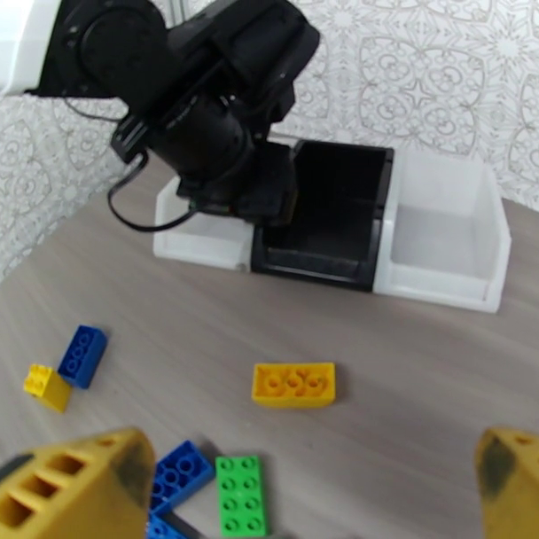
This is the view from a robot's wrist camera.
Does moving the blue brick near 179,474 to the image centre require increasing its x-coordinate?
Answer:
yes
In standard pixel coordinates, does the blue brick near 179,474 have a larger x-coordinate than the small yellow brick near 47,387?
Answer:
yes
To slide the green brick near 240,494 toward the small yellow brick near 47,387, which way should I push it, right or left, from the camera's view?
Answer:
left
